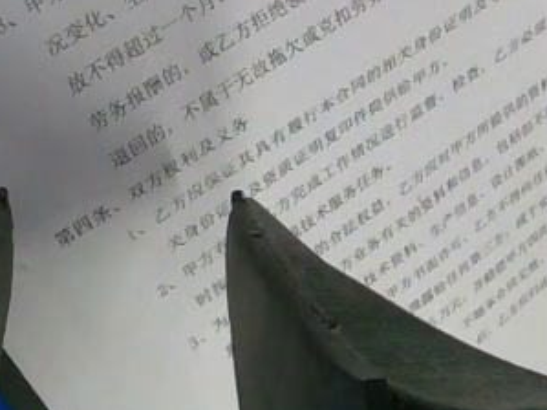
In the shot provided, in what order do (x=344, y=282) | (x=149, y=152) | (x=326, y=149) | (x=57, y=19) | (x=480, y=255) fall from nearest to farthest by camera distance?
(x=344, y=282)
(x=57, y=19)
(x=149, y=152)
(x=326, y=149)
(x=480, y=255)

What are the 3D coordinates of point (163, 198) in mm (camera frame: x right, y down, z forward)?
(-23, -1, 166)

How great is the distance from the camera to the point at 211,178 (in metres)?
0.170

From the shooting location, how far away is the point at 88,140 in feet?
0.497

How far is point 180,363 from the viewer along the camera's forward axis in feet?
0.612

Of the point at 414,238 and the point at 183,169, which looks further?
the point at 414,238

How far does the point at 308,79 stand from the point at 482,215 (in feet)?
0.243

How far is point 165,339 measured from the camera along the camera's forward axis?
18.2 centimetres

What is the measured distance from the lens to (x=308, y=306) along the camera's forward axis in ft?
0.317

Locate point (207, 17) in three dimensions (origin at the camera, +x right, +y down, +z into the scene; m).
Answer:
(-0.013, -0.037, 0.155)

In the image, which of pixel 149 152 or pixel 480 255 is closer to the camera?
pixel 149 152

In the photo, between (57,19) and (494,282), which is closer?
(57,19)

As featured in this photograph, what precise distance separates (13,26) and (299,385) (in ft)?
0.272

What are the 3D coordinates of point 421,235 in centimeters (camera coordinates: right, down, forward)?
(3.6, 0.7, 21.3)

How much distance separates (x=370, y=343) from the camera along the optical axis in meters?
0.087

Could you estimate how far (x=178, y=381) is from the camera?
188 millimetres

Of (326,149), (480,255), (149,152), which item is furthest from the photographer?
(480,255)

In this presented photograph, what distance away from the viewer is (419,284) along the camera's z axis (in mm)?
219

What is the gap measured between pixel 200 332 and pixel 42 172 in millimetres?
58

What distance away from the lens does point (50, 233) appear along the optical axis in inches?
6.10

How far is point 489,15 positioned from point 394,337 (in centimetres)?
12.5

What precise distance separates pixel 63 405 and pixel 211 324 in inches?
1.50

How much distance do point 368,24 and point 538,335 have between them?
0.126m
